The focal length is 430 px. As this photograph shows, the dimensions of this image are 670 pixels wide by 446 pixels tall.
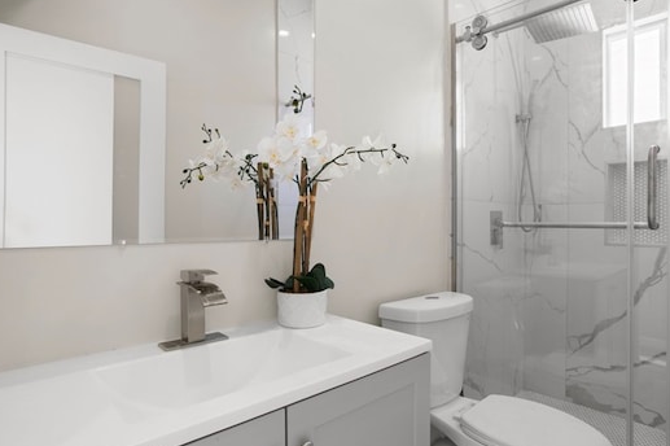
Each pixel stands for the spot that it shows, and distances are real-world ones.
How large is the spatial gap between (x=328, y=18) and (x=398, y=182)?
0.62 metres

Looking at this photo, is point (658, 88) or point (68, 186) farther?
point (658, 88)

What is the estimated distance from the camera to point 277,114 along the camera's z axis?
1.23m

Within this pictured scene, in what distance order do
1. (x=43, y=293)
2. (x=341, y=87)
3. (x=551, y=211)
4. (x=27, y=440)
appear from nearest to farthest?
(x=27, y=440)
(x=43, y=293)
(x=341, y=87)
(x=551, y=211)

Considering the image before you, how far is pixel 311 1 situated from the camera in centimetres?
131

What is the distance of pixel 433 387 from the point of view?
1456mm

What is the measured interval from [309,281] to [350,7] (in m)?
0.94

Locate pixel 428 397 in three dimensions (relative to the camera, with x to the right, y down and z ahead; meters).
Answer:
(0.22, 0.41, 1.00)

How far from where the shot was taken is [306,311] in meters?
1.11

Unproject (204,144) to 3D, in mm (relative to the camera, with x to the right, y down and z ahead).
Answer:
(-331, -199, 1099)

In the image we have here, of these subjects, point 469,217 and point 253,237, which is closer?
point 253,237

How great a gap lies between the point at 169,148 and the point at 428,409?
88 centimetres

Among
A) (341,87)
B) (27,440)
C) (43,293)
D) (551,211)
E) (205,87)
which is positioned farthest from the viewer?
(551,211)

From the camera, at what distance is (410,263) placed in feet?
5.48

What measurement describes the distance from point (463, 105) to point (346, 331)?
4.17ft

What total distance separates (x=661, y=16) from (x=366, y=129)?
1140 mm

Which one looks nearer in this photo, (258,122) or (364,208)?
(258,122)

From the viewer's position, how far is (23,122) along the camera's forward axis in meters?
0.85

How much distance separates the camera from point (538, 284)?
1.93 m

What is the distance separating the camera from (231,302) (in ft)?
3.68

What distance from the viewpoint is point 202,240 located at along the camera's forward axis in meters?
1.08

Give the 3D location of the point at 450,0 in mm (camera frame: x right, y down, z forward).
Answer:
(522, -1001, 1894)

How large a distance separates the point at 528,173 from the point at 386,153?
789mm
